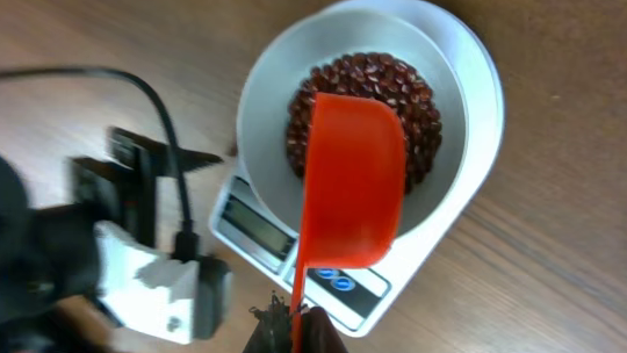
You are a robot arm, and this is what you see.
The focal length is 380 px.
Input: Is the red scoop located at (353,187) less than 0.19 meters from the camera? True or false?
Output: True.
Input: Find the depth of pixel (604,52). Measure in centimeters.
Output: 22.1 centimeters.
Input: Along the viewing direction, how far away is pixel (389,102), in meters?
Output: 0.217 meters.
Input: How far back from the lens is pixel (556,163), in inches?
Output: 9.3 inches.
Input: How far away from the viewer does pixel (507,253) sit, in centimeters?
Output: 25.2 centimeters.
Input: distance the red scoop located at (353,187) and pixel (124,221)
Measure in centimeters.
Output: 17.4 centimeters.
